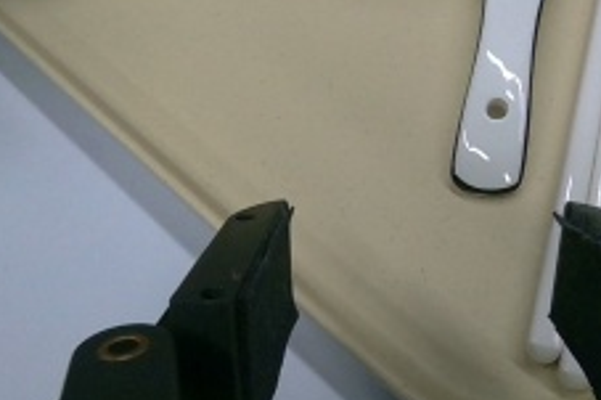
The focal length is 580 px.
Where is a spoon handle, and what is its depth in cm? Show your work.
Position in the image: (485, 168)
Edge pixels: (472, 76), (530, 84)
Span in pixels = sqrt((530 - 472)^2 + (84 - 76)^2) = 59 px
Real span: about 1.9 cm
Depth = focal length * real span / span in pixels = 580 * 1.9 / 59 = 18.7 cm
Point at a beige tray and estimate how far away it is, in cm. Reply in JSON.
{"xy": [258, 33], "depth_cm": 21.6}
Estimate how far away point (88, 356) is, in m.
0.069
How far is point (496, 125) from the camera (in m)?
0.189
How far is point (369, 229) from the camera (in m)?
0.187
